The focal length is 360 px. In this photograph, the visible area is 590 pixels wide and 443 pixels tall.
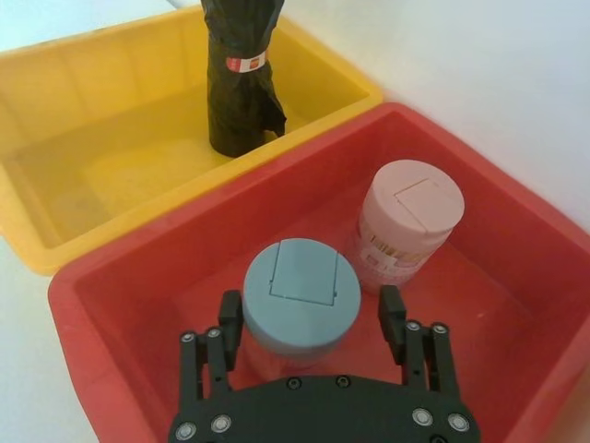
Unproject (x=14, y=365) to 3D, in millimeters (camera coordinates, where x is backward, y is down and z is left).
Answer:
(-197, 79, 155)

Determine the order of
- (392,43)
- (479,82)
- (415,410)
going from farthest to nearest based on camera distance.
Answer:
(392,43)
(479,82)
(415,410)

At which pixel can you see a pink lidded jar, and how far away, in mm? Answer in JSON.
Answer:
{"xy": [409, 221], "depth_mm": 178}

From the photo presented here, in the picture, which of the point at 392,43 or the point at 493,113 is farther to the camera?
the point at 392,43

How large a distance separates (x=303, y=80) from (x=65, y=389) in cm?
26.6

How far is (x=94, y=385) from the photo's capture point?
13.4cm

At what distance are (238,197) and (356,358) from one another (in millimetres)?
118

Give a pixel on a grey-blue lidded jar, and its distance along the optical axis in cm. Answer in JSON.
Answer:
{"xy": [300, 300], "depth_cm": 15.3}

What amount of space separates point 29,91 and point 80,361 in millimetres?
213

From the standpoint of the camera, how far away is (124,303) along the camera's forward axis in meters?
0.188

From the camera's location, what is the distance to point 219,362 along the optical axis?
139 mm

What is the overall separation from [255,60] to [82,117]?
16.1 centimetres

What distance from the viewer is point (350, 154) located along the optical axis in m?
0.247

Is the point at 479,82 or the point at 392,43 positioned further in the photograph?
the point at 392,43

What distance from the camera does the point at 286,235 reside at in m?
0.256

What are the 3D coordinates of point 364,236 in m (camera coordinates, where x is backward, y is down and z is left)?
(-0.204, 0.008, -0.038)

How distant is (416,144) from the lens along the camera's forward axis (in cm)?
24.7

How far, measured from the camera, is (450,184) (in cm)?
19.4

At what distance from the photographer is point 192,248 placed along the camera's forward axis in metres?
0.197
